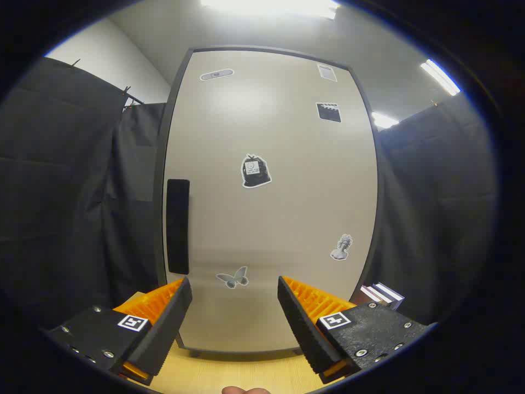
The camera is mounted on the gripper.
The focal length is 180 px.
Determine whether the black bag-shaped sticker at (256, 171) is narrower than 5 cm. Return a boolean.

True

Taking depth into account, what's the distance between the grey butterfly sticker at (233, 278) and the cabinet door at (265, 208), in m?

0.135 m.

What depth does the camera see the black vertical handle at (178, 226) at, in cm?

22.6 cm.

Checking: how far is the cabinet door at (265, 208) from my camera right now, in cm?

24.9 cm.

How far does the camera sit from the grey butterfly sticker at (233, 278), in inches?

10.2 in.

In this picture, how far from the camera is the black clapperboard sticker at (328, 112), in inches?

9.3 in.

